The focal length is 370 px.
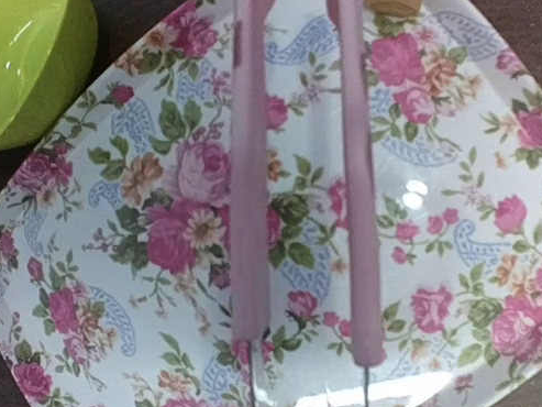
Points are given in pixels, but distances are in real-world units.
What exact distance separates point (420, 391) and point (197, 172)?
0.132m

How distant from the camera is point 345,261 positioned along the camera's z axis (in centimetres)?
14.0

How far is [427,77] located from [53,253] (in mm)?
200

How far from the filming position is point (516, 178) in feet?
0.416

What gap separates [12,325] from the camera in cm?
18.0

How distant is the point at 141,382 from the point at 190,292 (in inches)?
2.24

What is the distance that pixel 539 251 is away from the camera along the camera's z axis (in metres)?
0.122

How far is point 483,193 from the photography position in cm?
13.0

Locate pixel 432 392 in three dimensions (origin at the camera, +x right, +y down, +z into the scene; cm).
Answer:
(6.6, 7.8, 12.9)

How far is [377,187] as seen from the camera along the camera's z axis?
0.456ft

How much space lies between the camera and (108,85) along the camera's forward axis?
0.161 m

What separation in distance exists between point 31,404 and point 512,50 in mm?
311

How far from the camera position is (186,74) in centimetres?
16.2

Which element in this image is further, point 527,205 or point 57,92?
point 57,92

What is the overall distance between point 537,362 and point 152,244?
0.558ft

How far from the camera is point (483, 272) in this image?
12.8 cm

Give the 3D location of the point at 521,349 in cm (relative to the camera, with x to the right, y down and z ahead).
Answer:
(10.1, 5.8, 11.7)

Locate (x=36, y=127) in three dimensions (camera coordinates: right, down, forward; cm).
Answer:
(-11.4, -3.9, 15.5)

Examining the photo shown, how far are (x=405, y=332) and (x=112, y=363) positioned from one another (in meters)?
0.141

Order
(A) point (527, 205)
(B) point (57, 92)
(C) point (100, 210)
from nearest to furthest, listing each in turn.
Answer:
(A) point (527, 205)
(B) point (57, 92)
(C) point (100, 210)

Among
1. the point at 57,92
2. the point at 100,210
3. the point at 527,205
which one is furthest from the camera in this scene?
the point at 100,210

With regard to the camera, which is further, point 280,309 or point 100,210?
point 100,210
